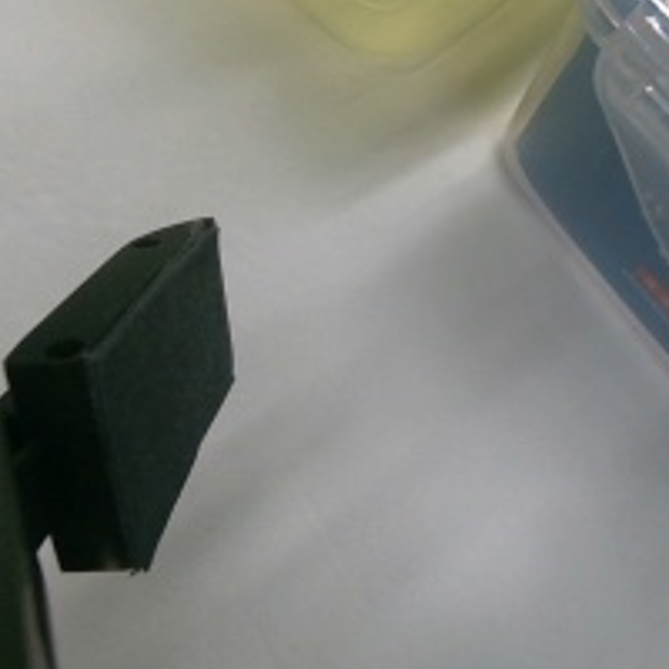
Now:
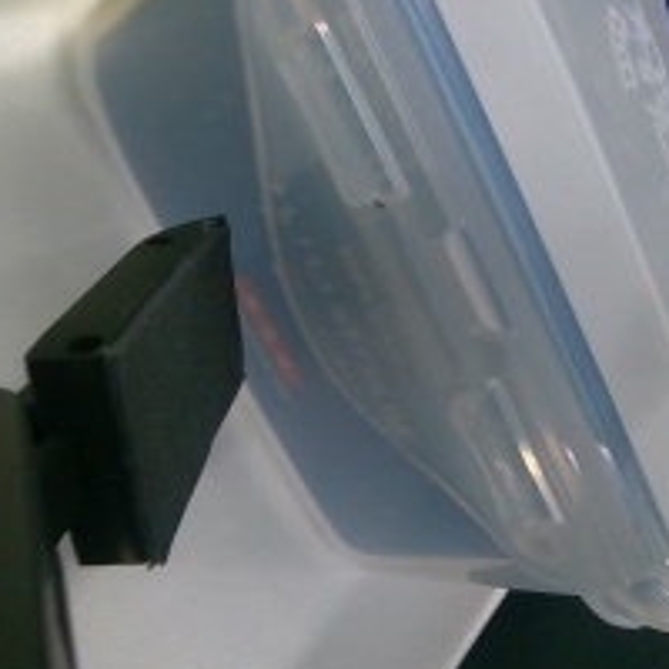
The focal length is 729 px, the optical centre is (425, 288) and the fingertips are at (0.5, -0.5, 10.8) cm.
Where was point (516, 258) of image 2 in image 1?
out of view
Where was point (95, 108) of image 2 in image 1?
[522, 182]
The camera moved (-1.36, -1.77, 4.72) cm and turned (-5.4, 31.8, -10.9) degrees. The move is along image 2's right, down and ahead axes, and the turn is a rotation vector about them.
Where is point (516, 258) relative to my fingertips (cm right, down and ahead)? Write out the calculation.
Same point in image 1: out of view, so can't triangulate
Depth by eye ≈ 9.1 cm
Right of the camera = (x - centre x) * depth / focal length = (516 - 425) * 9.1 / 729 = 1.1 cm
Down from the camera = (y - centre y) * depth / focal length = (258 - 288) * 9.1 / 729 = -0.4 cm
From the fingertips = (right, down, depth) - fingertips = (1.1, -0.4, 9.1) - (0.5, -0.5, 10.8) = (0.6, 0.1, -1.7) cm
Would the fingertips close on that exact spot? yes
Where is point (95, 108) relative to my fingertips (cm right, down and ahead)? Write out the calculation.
Same point in image 1: (522, 182)
Lens distortion: small, but there's too little parallax to triangulate reliably
Depth by eye ≈ 11.8 cm
Right of the camera = (x - centre x) * depth / focal length = (95 - 425) * 11.8 / 729 = -5.3 cm
Down from the camera = (y - centre y) * depth / focal length = (108 - 288) * 11.8 / 729 = -2.9 cm
From the fingertips = (right, down, depth) - fingertips = (-5.3, -2.9, 11.8) - (0.5, -0.5, 10.8) = (-5.8, -2.4, 1.0) cm
Would the fingertips close on that exact spot? no
